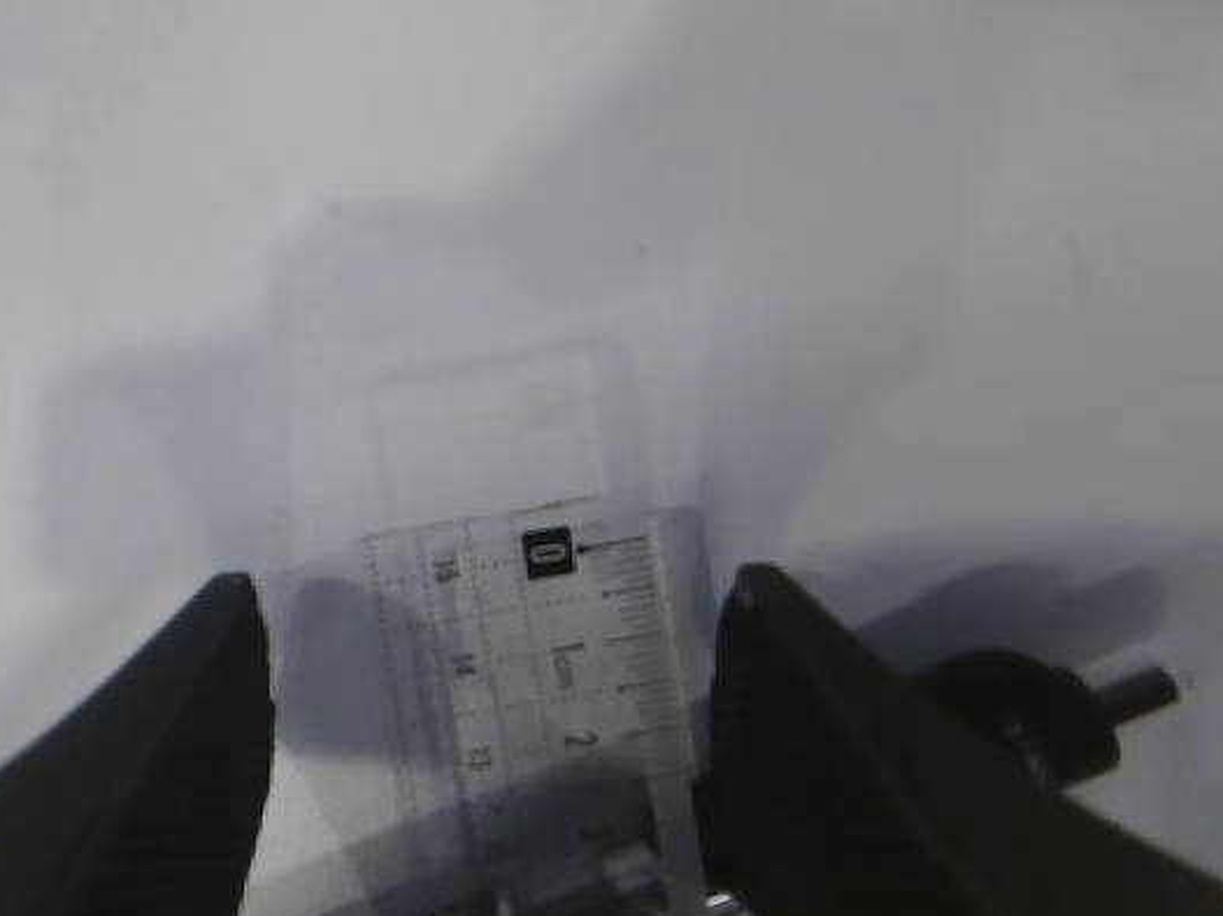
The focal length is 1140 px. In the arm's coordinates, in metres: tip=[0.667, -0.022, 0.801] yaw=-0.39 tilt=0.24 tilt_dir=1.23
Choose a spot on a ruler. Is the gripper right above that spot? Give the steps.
Ruler: pixel (538, 663)
Where the gripper would land: (483, 572)
Error right in the image ≈ 0.006 m
Error up in the image ≈ -0.010 m
Image right, in the arm's axes = (cos(yaw), sin(yaw)) = (cos(-0.39), sin(-0.39)) = (0.925, -0.380)
Image up, in the arm's axes = (-sin(yaw), cos(yaw)) = (0.380, 0.925)
Move = error right × image right + error up × image up = 0.006 × (0.925, -0.380) + (-0.010) × (0.380, 0.925) = (0.002, -0.012) m
Goal = tip + move = (0.667, -0.022) + (0.002, -0.012) = (0.669, -0.034) m
Distance to move = √(0.002² + (-0.012)²) = 0.012 m
Lined up (within 0.02 m)? 0.012 < 0.02, so yes
